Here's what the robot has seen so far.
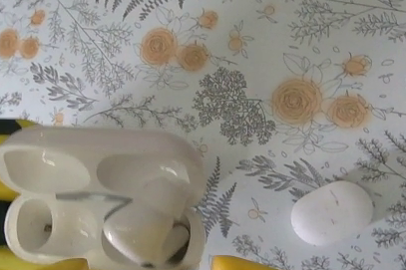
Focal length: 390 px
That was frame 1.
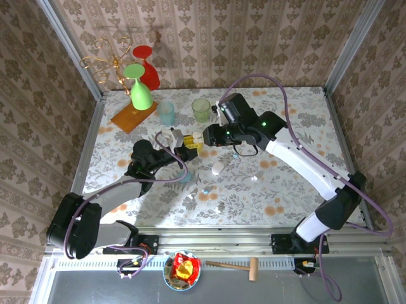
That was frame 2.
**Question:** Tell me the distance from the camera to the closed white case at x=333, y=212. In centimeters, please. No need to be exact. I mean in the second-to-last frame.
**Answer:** 29

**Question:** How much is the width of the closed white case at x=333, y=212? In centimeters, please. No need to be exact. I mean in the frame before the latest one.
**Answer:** 4

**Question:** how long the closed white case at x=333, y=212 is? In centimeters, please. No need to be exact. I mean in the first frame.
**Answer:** 6

